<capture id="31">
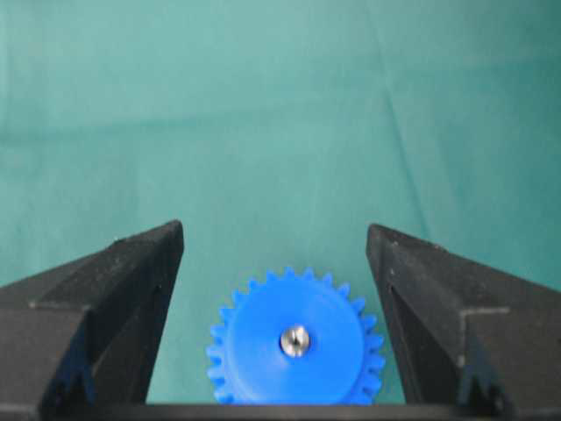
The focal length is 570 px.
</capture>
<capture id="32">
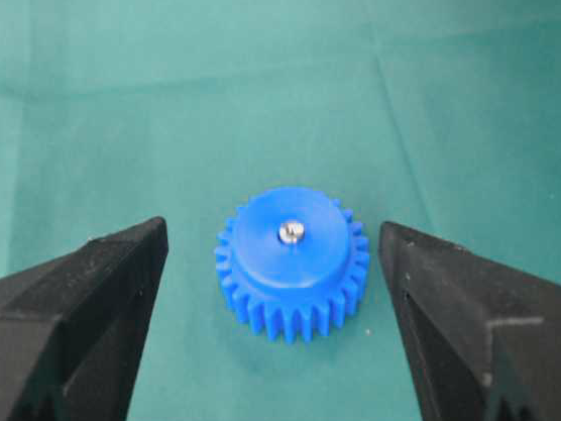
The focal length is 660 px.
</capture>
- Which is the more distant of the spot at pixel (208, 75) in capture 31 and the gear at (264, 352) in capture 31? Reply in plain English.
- The spot at pixel (208, 75) in capture 31, it's more distant.
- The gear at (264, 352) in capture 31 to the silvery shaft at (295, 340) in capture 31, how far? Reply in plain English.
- I get 1.4 cm.
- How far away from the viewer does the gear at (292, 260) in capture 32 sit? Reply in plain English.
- About 31.5 cm.
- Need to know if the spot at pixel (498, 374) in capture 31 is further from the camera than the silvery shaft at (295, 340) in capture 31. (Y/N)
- N
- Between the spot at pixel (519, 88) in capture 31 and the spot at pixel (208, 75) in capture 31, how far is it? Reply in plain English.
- Roughly 19.5 cm in a straight line.
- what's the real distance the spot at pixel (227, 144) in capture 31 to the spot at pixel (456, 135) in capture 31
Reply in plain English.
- 13.7 cm or so.
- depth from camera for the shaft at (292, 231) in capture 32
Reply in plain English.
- The shaft at (292, 231) in capture 32 sits about 32.1 cm away.
